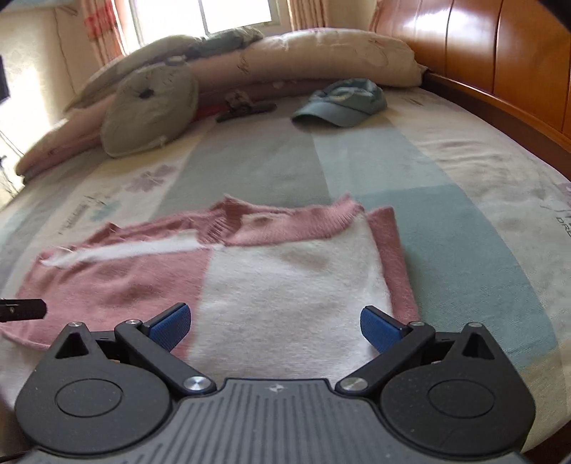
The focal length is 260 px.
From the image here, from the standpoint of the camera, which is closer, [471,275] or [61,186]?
[471,275]

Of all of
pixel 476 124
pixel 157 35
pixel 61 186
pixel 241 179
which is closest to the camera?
pixel 241 179

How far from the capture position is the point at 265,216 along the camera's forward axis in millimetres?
265

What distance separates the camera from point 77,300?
213mm

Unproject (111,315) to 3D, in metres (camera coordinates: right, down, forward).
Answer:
(-0.143, 0.061, 0.196)

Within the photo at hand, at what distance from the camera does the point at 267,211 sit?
0.278m

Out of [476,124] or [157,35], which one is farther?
[157,35]

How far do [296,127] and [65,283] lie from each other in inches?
19.06

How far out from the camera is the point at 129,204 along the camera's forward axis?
15.72 inches

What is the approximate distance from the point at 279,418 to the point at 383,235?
0.614 feet

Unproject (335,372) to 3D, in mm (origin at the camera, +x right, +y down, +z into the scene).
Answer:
(35, 74, 141)

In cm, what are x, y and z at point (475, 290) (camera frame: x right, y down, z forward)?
(16.2, 3.7, 17.0)

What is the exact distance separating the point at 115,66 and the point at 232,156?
0.830 meters

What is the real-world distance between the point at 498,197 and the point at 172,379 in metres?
0.371

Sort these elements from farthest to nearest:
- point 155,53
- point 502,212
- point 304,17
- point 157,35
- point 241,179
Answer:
point 157,35 → point 304,17 → point 155,53 → point 241,179 → point 502,212

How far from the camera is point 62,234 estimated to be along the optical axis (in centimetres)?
37.5

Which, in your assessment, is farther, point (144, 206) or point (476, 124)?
point (476, 124)

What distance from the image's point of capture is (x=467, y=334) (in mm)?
70

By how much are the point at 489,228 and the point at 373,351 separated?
19.6 cm

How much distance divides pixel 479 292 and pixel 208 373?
0.212 meters

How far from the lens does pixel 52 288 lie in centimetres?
23.7

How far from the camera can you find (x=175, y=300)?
7.77 inches

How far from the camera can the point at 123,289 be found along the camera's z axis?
0.215m
